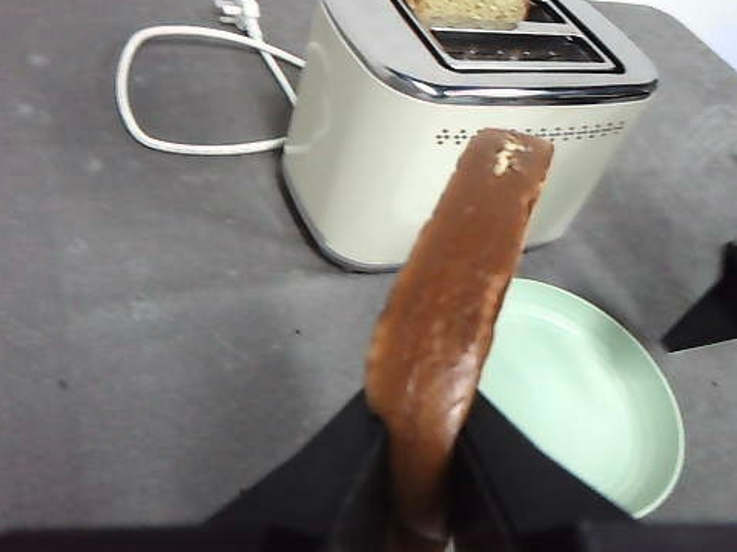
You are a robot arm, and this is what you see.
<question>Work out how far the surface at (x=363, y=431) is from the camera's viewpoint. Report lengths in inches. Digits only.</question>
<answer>4.1</answer>
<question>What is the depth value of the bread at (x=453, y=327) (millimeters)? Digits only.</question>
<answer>100</answer>
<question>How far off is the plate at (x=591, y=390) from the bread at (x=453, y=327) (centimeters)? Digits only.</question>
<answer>45.1</answer>
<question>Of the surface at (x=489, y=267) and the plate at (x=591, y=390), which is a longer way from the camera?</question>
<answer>plate at (x=591, y=390)</answer>
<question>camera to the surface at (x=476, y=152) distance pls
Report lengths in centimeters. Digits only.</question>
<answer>12.4</answer>
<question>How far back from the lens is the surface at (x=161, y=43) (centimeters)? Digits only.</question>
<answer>68.1</answer>
